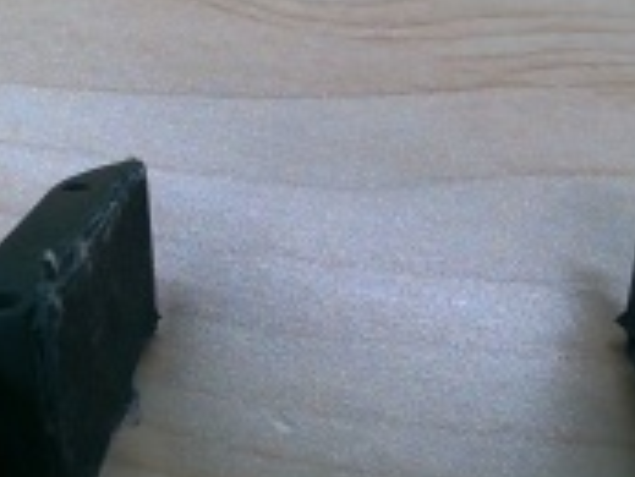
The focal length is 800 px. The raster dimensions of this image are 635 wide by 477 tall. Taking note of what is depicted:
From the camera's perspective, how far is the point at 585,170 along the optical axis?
116mm

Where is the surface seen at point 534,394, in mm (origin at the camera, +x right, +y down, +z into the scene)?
(27, 20, 101)

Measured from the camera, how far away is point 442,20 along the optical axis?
12.8 centimetres

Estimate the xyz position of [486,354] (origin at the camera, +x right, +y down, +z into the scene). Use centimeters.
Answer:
(2.2, 1.5, 10.4)

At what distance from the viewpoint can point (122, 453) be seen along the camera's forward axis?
99 mm

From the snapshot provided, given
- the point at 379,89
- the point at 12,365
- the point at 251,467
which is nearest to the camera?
the point at 12,365

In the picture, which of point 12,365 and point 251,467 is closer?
point 12,365

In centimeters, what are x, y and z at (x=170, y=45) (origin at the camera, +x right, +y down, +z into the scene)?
(-2.3, -3.1, 12.6)

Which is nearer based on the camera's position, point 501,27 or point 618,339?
point 618,339

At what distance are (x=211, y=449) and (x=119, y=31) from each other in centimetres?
6.8

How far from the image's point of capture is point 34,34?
127mm

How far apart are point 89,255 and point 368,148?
0.182 feet

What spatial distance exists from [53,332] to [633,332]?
0.073 meters

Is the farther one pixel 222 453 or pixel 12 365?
pixel 222 453

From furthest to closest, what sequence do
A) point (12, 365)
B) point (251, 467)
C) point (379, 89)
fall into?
point (379, 89) → point (251, 467) → point (12, 365)

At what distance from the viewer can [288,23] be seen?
12.8 cm

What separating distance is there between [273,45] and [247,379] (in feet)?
0.177

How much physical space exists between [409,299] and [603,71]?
50mm

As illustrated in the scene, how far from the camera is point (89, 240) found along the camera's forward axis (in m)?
0.072

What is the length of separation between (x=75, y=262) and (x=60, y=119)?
0.190 feet

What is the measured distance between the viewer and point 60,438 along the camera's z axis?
0.066 meters

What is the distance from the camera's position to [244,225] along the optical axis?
0.112 meters

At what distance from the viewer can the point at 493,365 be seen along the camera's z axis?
10.3cm
